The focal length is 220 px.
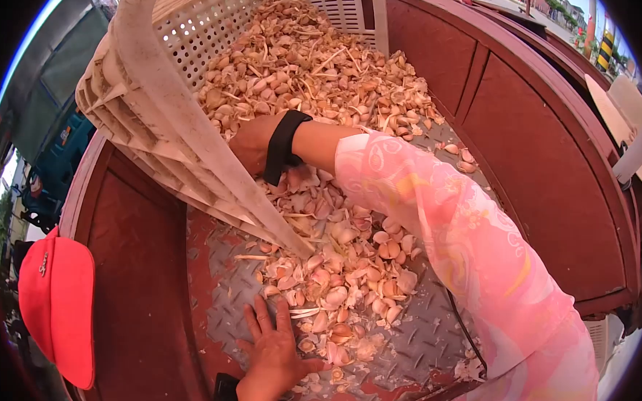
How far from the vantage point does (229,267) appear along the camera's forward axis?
0.355 meters

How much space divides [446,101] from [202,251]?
58.4 centimetres

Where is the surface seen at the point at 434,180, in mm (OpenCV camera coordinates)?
(97, -18, 175)

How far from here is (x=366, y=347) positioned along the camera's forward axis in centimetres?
26.0

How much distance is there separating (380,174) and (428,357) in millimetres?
276

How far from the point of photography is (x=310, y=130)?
0.224m

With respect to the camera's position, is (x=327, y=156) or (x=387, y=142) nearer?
(x=387, y=142)

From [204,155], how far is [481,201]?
20.5 cm

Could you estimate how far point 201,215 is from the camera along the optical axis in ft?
1.346

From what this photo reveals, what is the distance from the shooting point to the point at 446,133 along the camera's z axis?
0.413 metres

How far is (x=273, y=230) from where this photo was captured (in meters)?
0.203

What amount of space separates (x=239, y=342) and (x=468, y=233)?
0.346m

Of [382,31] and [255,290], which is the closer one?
[255,290]

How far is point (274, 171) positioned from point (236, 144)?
8.2 centimetres

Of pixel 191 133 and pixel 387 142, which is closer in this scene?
pixel 191 133

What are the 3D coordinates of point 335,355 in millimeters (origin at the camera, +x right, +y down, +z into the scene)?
(19, 211, 253)

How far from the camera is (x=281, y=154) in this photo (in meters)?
0.232

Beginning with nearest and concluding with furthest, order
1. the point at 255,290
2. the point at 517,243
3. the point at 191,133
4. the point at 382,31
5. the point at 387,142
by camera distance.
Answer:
the point at 191,133, the point at 517,243, the point at 387,142, the point at 255,290, the point at 382,31

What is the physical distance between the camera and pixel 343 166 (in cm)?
21.0

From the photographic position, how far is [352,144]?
20.1 centimetres

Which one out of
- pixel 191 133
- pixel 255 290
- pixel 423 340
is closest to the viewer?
pixel 191 133

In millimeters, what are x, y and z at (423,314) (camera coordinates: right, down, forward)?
(153, 169, 276)

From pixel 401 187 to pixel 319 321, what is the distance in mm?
221
